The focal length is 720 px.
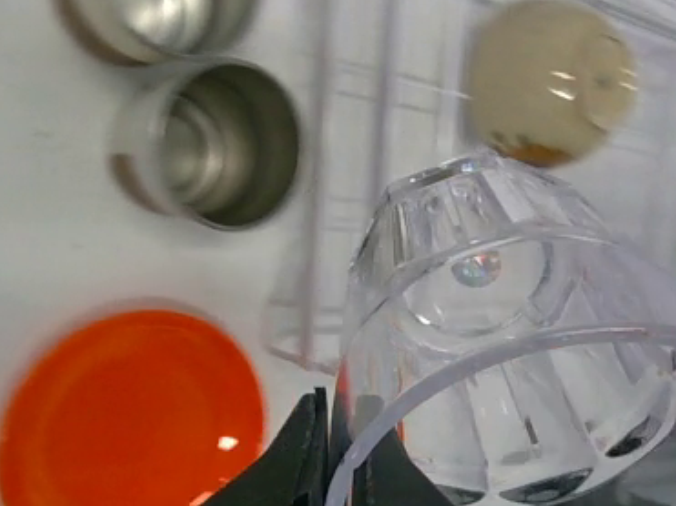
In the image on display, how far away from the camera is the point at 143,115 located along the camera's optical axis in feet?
1.073

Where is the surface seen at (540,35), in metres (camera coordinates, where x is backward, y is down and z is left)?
(-0.445, -0.133, -0.125)

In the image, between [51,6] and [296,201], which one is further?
[296,201]

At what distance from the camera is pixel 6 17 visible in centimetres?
35.4

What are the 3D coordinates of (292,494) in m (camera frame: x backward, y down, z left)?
(-0.089, 0.031, 0.006)

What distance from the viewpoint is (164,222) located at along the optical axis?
0.407 m

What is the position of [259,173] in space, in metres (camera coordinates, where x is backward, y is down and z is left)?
(-0.384, -0.041, 0.041)

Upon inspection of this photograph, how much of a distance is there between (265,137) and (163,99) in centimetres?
7.4

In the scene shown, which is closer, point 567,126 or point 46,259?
point 46,259

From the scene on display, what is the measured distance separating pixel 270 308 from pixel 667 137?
465mm

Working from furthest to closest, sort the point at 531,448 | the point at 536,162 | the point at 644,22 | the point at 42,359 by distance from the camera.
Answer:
1. the point at 644,22
2. the point at 536,162
3. the point at 42,359
4. the point at 531,448

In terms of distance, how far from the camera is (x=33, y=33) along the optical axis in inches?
14.23

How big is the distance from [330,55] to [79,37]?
15.4cm

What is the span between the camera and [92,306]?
38.7cm

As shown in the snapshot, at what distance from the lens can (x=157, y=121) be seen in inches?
12.41

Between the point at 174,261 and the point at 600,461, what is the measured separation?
29.8cm

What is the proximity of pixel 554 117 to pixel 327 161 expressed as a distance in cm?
14.6

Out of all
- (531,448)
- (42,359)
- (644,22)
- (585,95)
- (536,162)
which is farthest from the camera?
(644,22)

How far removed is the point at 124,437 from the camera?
395 millimetres

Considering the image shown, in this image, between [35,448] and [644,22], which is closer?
[35,448]

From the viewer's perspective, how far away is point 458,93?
1.730 ft

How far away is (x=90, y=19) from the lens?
334 mm

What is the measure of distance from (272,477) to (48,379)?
30.3 cm
